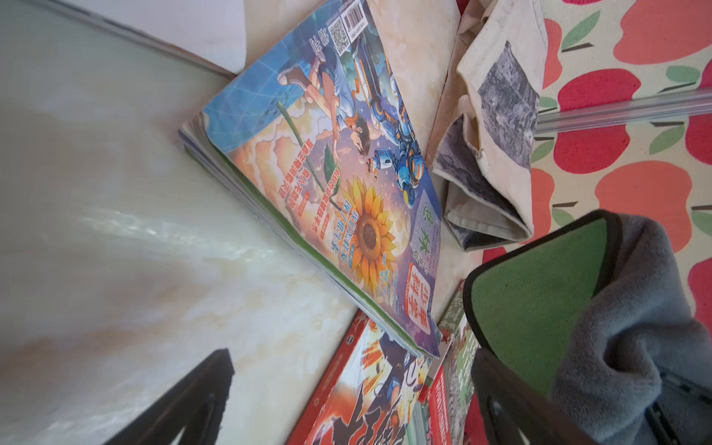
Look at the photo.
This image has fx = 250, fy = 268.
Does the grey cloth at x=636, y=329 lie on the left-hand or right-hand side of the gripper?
Easy: right.
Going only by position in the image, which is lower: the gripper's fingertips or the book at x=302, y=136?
In the image, the gripper's fingertips appear lower than the book at x=302, y=136.
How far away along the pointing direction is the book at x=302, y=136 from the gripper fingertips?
The book at x=302, y=136: 94 mm.
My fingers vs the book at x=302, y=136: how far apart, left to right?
About 30 mm to the left.
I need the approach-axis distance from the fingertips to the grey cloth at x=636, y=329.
That'd be 59 mm.
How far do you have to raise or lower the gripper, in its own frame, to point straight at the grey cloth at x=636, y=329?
It's 55 mm down.
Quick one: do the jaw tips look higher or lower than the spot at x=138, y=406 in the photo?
The jaw tips are higher in the photo.
